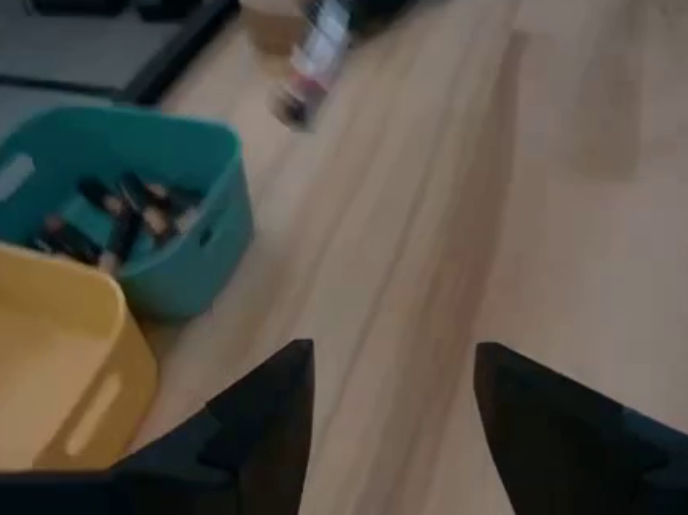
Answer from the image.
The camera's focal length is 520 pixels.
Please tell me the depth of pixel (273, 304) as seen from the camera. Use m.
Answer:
0.275 m.
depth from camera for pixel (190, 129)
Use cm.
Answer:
28.6 cm.
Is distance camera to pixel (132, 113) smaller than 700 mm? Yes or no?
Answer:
Yes.
